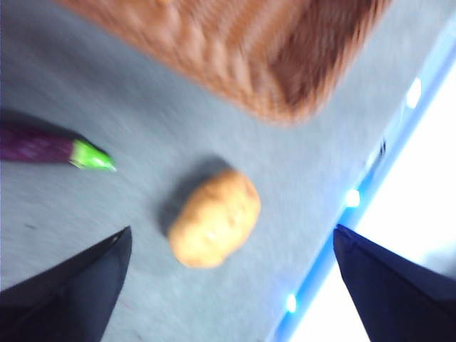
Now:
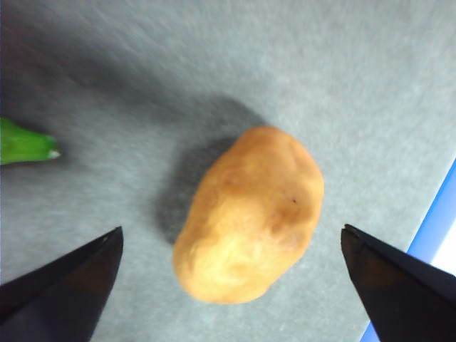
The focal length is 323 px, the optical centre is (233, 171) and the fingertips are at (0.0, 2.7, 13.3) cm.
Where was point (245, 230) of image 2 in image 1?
[215, 221]
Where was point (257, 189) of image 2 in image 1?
[225, 200]
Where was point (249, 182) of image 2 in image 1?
[221, 196]
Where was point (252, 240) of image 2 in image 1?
[218, 227]
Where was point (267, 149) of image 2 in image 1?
[233, 181]
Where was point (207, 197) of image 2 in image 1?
[198, 201]
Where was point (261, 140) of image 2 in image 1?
[230, 177]
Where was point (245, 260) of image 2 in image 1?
[213, 237]
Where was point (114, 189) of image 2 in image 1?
[138, 193]
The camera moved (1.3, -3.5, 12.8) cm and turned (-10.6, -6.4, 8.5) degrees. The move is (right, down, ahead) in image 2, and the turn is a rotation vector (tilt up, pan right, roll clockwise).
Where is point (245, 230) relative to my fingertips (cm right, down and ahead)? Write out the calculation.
Same point in image 1: (215, 221)
Lens distortion: small
With the camera's turn undone = (215, 221) rotated by (10.6, 6.4, -8.5) degrees = (254, 160)
Shift in y = 160 - 230 = -70 px
Pixels from centre = 160 - 171 = -11 px
Depth = (focal length * move down - pixels from centre * move ahead) / shift = (323 * (-3.5) - (-11) * 12.8) / (-70) = (-1130.5 - (-140.8)) / (-70) = -989.7 / (-70) = 14.1 cm
Right of the camera = (x - centre x) * depth / focal length = (245 - 233) * 14.1 / 323 = 0.5 cm
Down from the camera = (y - centre y) * depth / focal length = (230 - 171) * 14.1 / 323 = 2.6 cm
From the fingertips = (right, down, depth) - fingertips = (0.5, 2.6, 14.1) - (0.0, 2.7, 13.3) = (0.5, -0.1, 0.8) cm
Would closing now pinch that exact spot? maybe
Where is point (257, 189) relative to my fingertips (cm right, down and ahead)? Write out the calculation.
Same point in image 1: (225, 200)
Lens distortion: small
With the camera's turn undone = (225, 200) rotated by (10.6, 6.4, -8.5) degrees = (261, 138)
Shift in y = 138 - 189 = -51 px
Pixels from centre = 138 - 171 = -33 px
Depth = (focal length * move down - pixels from centre * move ahead) / shift = (323 * (-3.5) - (-33) * 12.8) / (-51) = (-1130.5 - (-422.4)) / (-51) = -708.1 / (-51) = 13.9 cm
Right of the camera = (x - centre x) * depth / focal length = (257 - 233) * 13.9 / 323 = 1.0 cm
Down from the camera = (y - centre y) * depth / focal length = (189 - 171) * 13.9 / 323 = 0.8 cm
From the fingertips = (right, down, depth) - fingertips = (1.0, 0.8, 13.9) - (0.0, 2.7, 13.3) = (1.0, -1.9, 0.6) cm
Would closing now pinch that exact spot? maybe
